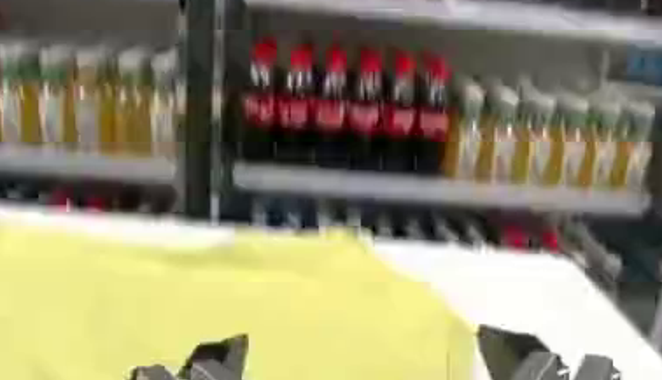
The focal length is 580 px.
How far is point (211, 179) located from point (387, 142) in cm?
36.5

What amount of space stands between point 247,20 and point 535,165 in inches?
25.68

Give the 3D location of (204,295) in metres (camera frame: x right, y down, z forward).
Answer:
(-0.105, 0.087, 0.481)

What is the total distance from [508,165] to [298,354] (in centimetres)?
88.9

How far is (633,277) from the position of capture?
1257mm

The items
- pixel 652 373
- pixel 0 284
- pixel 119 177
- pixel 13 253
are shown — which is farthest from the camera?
pixel 119 177

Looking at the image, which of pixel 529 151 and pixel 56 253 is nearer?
pixel 56 253

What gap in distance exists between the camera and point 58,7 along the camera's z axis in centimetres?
135.1

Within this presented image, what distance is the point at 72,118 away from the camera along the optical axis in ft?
3.806

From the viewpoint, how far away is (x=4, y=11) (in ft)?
4.330

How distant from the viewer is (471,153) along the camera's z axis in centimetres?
118.2

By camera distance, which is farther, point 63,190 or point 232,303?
point 63,190

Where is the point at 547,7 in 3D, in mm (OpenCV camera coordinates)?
(434, -363, 1163)

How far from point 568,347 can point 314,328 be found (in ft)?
0.672

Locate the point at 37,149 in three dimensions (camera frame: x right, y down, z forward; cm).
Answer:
(-57.0, -7.7, 115.4)

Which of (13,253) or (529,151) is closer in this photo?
(13,253)

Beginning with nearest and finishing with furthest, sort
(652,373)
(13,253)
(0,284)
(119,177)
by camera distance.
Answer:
(652,373) < (0,284) < (13,253) < (119,177)

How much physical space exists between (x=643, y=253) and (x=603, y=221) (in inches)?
4.90

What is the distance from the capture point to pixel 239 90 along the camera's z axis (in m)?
1.180

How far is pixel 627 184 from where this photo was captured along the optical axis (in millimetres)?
1214

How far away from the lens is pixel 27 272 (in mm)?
491

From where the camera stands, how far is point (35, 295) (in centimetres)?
45.8

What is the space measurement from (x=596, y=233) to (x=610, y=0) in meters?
0.509
